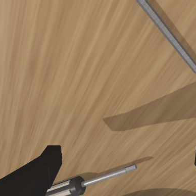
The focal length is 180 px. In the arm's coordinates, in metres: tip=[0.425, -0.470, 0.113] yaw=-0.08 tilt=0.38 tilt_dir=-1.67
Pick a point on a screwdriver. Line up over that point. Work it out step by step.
Screwdriver: at (80, 185)
Spot straight below the gripper: (125, 126)
Gap right in the image ~ -0.043 m
Gap up in the image ~ -0.068 m
Image right, in the arm's axes = (cos(yaw), sin(yaw)) = (cos(-0.08), sin(-0.08)) = (0.997, -0.080)
Image up, in the arm's axes = (-sin(yaw), cos(yaw)) = (0.080, 0.997)
Move = gap right * image right + gap up * image up = -0.043 * (0.997, -0.080) + (-0.068) * (0.080, 0.997) = (-0.048, -0.064) m
Goal = tip + move = (0.425, -0.470) + (-0.048, -0.064) = (0.377, -0.534) m
Length of the move = sqrt((-0.048)**2 + (-0.064)**2) = 0.080 m
Lined up already (within 0.02 m)? 0.080 >= 0.02, so no
